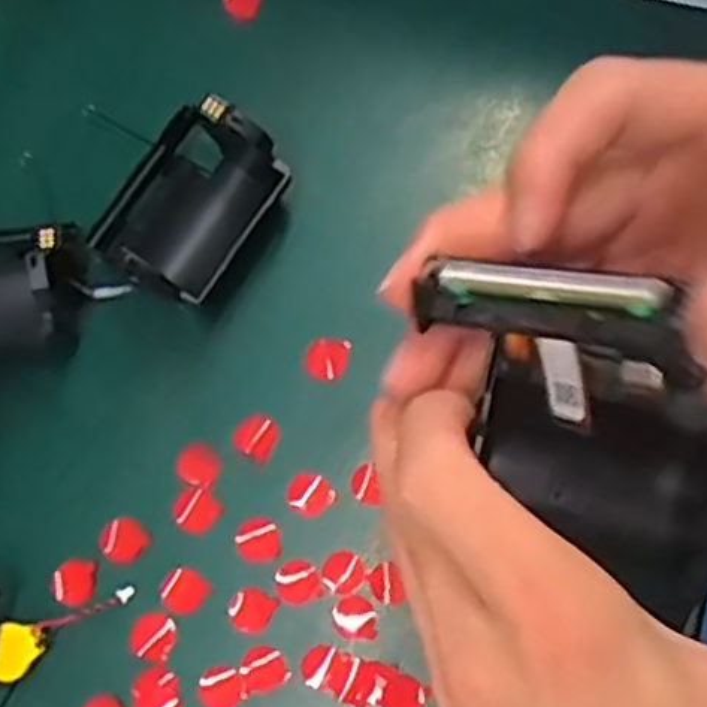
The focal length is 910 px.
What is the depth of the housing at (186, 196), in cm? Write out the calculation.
Opposite edges: (253, 121), (132, 284)
Physical size ≈ 7.8 cm
Size in the image = √((253 - 132)² + (284 - 121)²) = 203 px
Depth = focal length × physical size / size in the image = 910 × 7.8 / 203 = 35.0 cm
